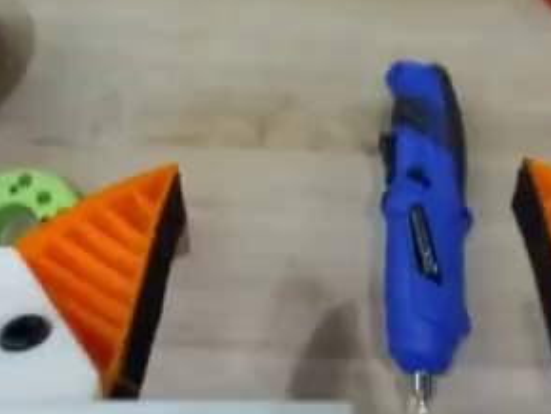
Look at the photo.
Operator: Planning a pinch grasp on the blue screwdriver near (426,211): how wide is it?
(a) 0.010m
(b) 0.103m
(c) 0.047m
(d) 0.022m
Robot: c
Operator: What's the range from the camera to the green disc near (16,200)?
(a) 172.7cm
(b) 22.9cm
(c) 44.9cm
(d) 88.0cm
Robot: c
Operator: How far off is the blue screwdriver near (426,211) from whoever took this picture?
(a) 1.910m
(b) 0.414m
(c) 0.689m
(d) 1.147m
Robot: b
